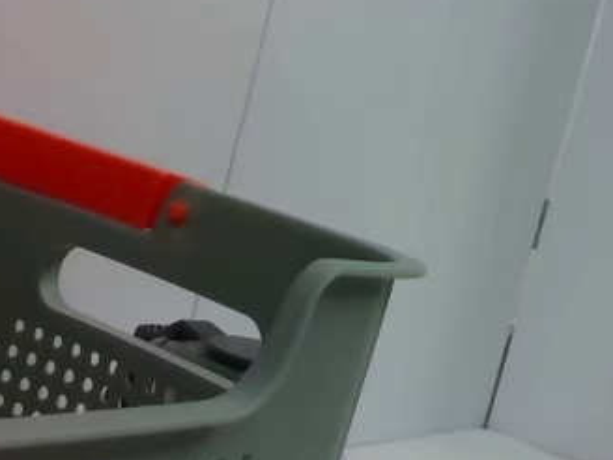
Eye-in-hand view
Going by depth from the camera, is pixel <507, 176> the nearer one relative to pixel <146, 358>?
nope
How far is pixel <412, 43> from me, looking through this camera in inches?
approx. 29.7 in
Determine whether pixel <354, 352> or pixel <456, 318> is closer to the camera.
pixel <354, 352>
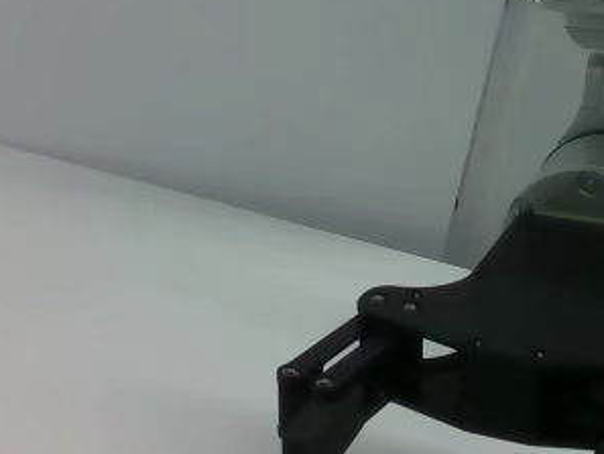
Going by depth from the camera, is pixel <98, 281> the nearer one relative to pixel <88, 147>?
yep
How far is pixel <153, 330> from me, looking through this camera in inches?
approx. 24.6 in
